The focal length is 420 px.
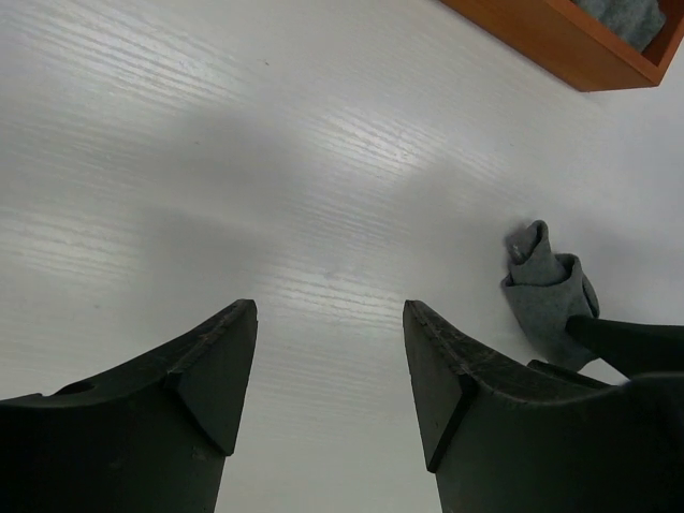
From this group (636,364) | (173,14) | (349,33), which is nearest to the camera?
(173,14)

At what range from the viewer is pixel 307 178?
215 millimetres

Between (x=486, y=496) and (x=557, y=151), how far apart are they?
9.54 inches

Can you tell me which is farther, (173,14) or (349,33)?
(349,33)

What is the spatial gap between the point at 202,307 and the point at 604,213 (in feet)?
0.88

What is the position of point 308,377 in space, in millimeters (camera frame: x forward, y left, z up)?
(250, 20, -72)

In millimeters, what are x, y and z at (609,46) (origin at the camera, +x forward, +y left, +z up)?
(194, -124, 98)

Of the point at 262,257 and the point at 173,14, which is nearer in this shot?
the point at 173,14

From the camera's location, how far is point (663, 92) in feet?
0.89

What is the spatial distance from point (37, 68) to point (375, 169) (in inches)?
6.03

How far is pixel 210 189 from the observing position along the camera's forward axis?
0.662 feet

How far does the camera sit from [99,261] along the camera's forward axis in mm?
196

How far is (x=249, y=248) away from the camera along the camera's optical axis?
21.6cm

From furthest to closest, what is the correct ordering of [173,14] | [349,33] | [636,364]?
1. [636,364]
2. [349,33]
3. [173,14]

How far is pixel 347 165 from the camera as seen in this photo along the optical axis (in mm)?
219

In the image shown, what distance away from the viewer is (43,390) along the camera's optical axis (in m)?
0.20

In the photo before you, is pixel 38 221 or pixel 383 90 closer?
pixel 38 221

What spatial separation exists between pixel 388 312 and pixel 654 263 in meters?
0.22

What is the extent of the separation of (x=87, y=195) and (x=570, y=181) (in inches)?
10.78

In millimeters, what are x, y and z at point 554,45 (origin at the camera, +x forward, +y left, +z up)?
(209, -107, 106)

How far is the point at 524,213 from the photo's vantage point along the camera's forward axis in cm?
26.4

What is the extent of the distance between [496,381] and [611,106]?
0.855 feet

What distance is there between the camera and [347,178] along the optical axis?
8.73 inches
